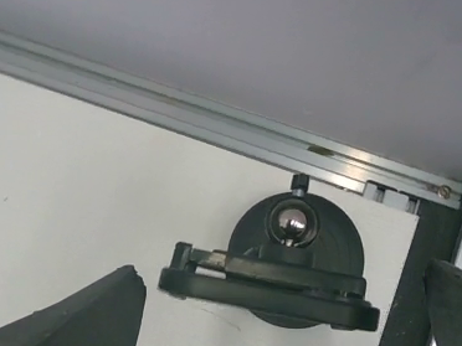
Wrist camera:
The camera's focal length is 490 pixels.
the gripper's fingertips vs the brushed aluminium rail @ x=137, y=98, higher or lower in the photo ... lower
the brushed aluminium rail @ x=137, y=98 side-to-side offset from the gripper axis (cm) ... 14.1 left
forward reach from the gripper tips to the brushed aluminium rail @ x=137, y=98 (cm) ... 29.6
